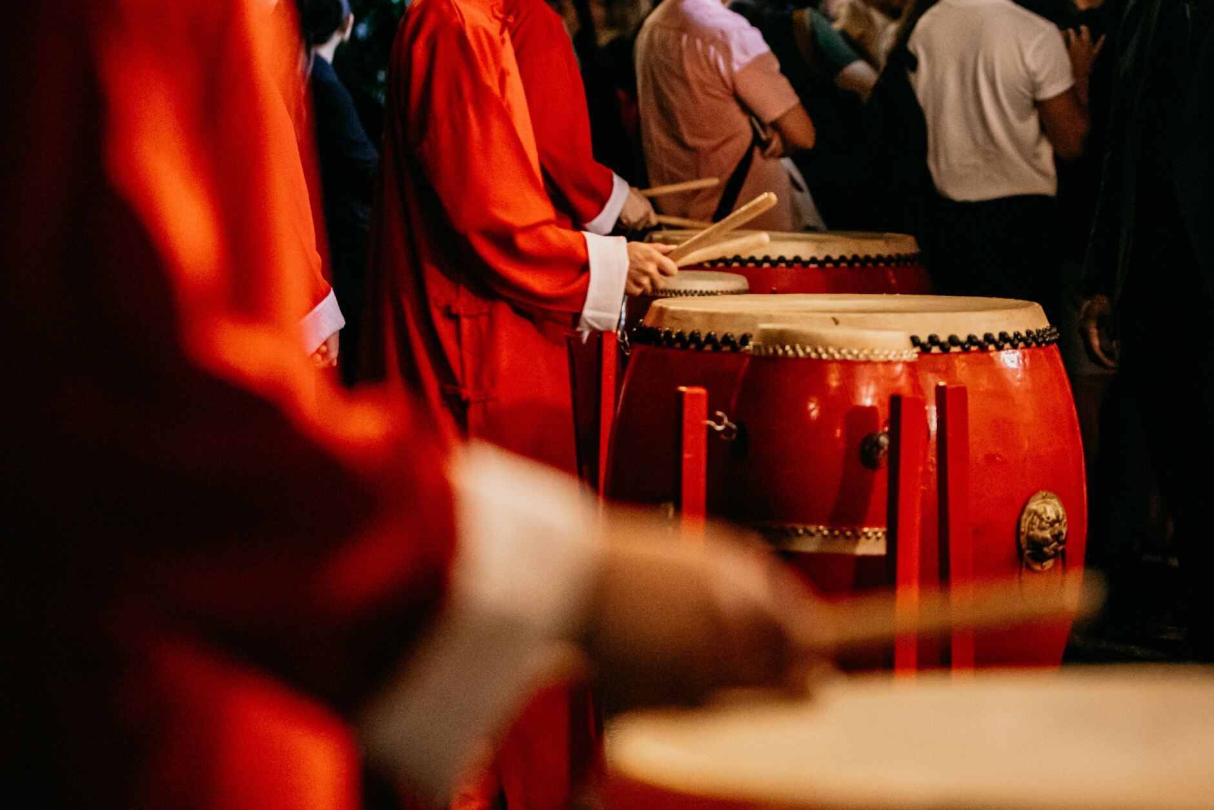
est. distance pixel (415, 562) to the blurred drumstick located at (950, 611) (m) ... 0.45
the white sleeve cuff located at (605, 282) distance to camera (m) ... 2.96
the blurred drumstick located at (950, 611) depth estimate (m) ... 1.59
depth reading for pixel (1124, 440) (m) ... 4.40
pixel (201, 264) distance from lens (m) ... 1.48
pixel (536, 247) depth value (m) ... 2.94
